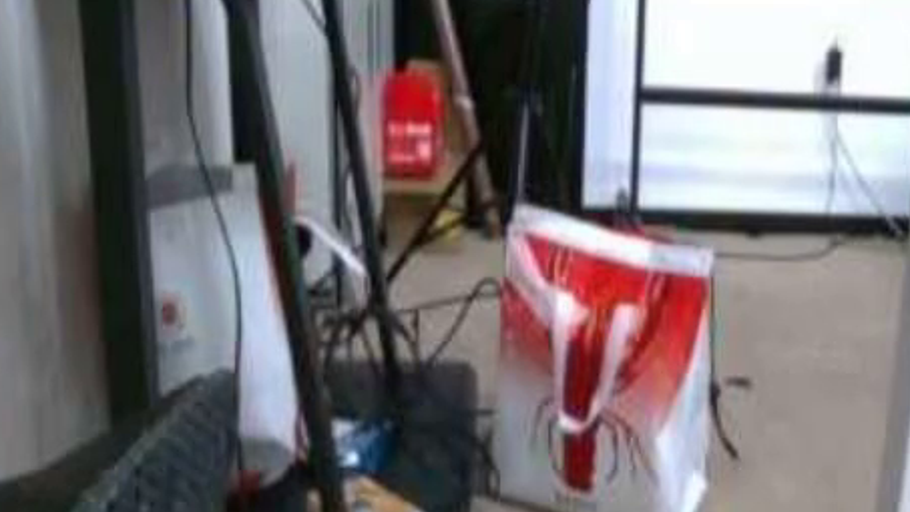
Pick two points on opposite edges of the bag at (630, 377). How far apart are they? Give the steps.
Real size ≈ 29.5 cm
Edge pixels: (500, 369), (708, 383)
Apparent size = √((708 - 500)² + (383 - 369)²) = 208 px
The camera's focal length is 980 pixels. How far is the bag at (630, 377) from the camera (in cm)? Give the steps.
Distance = focal length × real size / apparent size = 980 × 29.5 / 208 = 139.0 cm
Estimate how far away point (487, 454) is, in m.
1.411
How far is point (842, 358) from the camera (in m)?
2.096
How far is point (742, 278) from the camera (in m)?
2.605
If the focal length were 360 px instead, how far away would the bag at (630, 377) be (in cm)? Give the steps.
Distance = focal length × real size / apparent size = 360 × 29.5 / 208 = 51.1 cm
